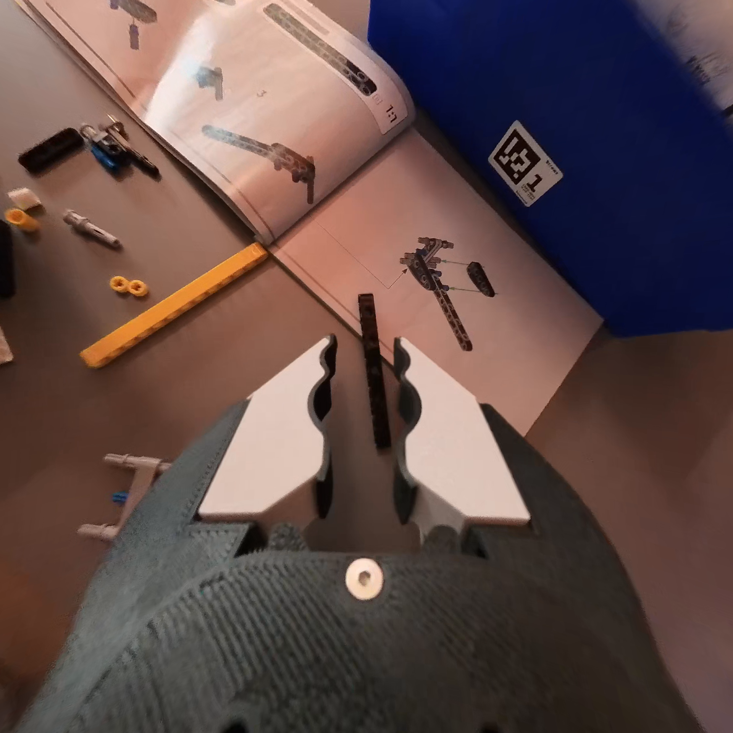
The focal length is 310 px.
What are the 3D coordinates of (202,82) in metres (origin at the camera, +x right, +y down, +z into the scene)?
(-0.091, -0.157, 0.169)

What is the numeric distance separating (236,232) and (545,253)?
0.199 meters

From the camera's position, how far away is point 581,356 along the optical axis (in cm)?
20.8

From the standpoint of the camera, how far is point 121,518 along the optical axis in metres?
0.141

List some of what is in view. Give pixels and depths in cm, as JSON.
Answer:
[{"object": "long black beam", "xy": [373, 373], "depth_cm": 17.3}, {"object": "blue bin", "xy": [594, 99], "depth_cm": 13.2}, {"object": "holed yellow beam", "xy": [174, 305], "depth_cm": 15.6}, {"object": "open instruction booklet", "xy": [277, 119], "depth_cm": 16.6}]

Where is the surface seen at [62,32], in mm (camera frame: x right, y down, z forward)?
(-156, -171, 158)

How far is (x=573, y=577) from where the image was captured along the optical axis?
2.12 inches

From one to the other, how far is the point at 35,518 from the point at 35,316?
3.73 inches

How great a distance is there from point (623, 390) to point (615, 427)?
0.026 meters

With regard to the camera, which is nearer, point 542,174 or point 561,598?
point 561,598

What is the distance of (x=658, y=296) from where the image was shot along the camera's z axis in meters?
0.171

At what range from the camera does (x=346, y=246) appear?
0.182 m

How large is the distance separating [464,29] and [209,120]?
0.138m

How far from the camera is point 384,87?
7.01 inches

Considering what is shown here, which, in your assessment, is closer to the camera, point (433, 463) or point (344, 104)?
point (433, 463)

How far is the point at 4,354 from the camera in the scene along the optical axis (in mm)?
141

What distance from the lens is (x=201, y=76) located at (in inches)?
6.70

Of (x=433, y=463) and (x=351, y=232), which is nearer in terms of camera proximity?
(x=433, y=463)
